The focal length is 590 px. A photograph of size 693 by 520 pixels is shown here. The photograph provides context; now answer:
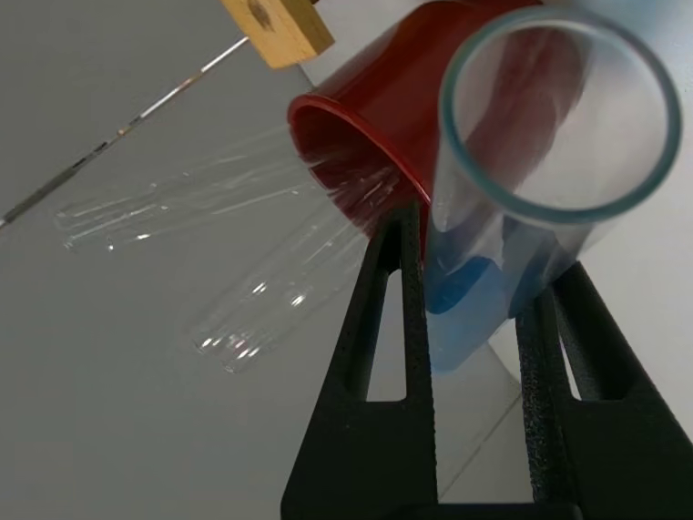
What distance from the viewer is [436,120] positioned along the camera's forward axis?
0.602 feet

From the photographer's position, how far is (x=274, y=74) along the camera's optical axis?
39.6cm

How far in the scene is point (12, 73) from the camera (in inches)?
13.10

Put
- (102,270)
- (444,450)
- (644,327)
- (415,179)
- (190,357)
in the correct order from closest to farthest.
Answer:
(415,179), (644,327), (102,270), (190,357), (444,450)

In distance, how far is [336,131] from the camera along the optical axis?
234 millimetres

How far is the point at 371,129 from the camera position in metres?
0.179

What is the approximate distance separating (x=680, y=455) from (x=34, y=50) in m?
0.365

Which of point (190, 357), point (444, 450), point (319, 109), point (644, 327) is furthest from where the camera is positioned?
point (444, 450)

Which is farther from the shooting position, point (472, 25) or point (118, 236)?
point (118, 236)

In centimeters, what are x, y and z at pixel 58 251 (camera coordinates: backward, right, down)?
(-36.1, -16.5, -0.5)

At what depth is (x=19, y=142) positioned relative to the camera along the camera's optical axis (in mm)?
341

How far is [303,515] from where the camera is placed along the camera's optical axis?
0.230ft

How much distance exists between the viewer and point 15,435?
37.1 centimetres

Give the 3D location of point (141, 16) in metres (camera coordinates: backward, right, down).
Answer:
(-0.354, -0.118, -0.143)

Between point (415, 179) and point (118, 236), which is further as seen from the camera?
point (118, 236)

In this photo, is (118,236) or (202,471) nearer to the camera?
(118,236)

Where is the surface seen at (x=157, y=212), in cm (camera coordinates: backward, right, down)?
(-38.2, -11.6, -3.0)

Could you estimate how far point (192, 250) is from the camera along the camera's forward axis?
0.397m

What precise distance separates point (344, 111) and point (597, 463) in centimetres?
13.7

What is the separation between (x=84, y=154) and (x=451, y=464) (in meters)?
0.404

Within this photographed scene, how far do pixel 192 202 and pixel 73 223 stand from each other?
0.069 m

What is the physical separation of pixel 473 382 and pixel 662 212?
33.2 centimetres

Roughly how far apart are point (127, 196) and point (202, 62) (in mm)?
94
